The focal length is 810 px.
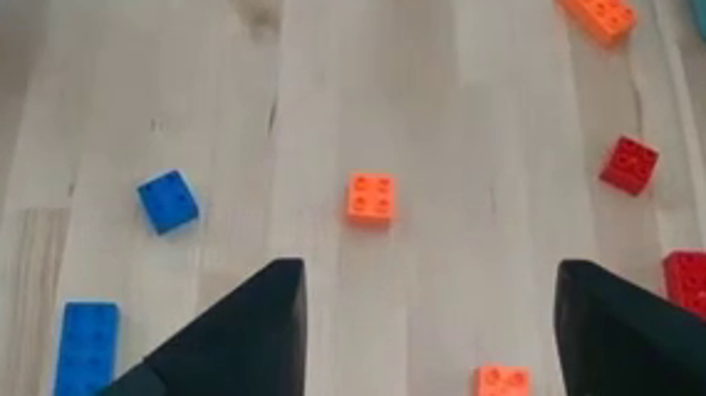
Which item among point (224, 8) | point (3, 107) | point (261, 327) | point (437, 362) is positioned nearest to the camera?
point (261, 327)

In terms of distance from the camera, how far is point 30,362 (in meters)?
0.519

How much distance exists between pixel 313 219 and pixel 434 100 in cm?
14.0

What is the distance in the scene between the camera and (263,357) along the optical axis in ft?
0.276

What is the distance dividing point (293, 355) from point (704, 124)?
0.617m

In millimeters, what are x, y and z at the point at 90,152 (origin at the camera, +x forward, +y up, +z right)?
(586, 34, -194)

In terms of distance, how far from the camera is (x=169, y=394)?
0.068 m

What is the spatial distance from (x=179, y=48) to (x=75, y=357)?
25.6cm

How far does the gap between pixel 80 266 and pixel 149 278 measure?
0.160ft

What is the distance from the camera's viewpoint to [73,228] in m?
0.560

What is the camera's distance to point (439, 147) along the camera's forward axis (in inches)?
24.06

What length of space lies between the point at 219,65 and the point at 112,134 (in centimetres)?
9.9

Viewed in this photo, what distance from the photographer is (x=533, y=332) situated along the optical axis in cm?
55.7

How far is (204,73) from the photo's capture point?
62.2 cm

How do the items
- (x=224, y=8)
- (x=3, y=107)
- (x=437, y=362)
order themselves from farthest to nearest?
(x=224, y=8) → (x=3, y=107) → (x=437, y=362)

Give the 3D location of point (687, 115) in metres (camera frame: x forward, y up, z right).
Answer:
(0.644, 0.067, 0.269)

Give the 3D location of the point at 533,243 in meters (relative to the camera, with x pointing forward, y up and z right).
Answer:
(0.585, -0.033, 0.131)

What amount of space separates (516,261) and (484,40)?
0.192 m

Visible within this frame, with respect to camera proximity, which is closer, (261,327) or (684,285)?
(261,327)

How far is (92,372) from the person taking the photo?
0.501 meters

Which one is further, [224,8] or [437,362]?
[224,8]

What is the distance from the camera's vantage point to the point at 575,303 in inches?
3.87
